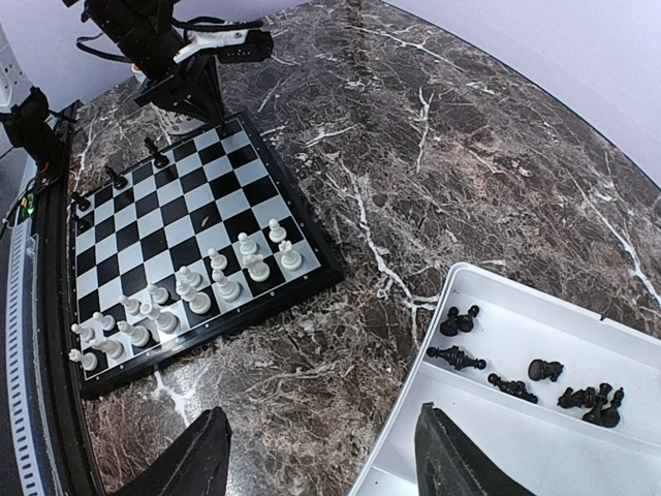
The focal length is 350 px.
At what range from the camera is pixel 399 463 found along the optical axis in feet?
0.73

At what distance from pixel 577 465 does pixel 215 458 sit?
10.84 inches

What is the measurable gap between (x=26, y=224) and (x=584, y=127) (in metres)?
0.84

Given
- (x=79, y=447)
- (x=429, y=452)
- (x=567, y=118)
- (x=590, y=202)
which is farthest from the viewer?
(x=567, y=118)

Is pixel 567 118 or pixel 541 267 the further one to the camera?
pixel 567 118

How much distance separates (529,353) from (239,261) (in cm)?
26.5

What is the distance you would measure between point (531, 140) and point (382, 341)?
31.0cm

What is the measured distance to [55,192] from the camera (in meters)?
0.46

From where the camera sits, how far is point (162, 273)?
12.71 inches

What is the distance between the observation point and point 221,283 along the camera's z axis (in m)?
0.30

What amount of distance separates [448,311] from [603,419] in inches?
6.53

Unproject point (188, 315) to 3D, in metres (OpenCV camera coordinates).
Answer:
(-0.117, 0.059, 0.295)

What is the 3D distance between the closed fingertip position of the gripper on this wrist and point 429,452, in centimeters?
3.2

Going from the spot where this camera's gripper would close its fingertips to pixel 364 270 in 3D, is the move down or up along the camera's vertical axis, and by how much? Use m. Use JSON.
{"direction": "up", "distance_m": 0.033}

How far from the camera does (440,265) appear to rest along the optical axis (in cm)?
30.5

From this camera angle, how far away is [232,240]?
0.33m

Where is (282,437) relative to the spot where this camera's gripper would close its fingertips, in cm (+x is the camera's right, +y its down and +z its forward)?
(-3.0, 9.4, 15.3)

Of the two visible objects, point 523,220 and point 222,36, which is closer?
point 222,36

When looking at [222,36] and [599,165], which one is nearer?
[222,36]

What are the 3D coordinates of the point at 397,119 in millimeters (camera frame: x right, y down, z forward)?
(95, -161, 416)

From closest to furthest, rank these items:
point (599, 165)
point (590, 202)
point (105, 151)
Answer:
point (590, 202)
point (599, 165)
point (105, 151)

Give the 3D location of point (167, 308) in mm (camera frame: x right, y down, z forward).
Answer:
(-140, 55, 302)

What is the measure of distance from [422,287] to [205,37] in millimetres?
314

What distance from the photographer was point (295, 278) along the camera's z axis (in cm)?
30.1

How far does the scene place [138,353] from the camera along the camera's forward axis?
0.28 meters

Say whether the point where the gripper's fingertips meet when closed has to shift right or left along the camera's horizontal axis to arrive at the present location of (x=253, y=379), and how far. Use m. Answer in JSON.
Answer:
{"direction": "left", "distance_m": 0.056}

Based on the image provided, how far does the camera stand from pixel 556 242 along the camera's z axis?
297 millimetres
